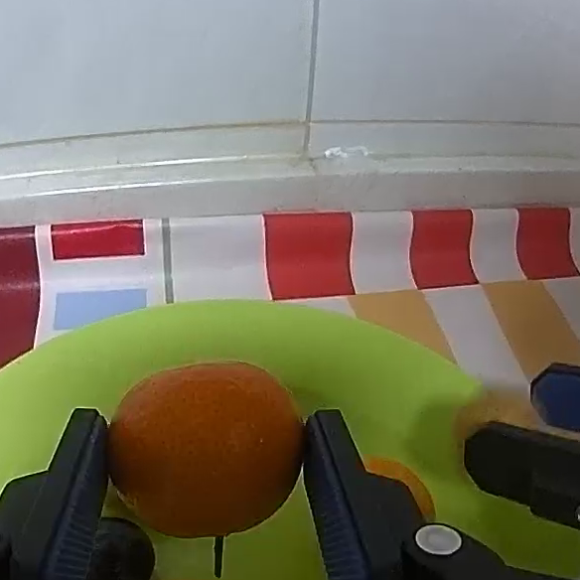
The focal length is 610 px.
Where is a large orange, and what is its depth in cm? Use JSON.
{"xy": [204, 445], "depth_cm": 10.7}
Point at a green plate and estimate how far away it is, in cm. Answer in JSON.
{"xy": [402, 400], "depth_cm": 20.7}
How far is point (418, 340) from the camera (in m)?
0.250
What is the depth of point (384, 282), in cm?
27.8
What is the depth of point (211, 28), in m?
0.239
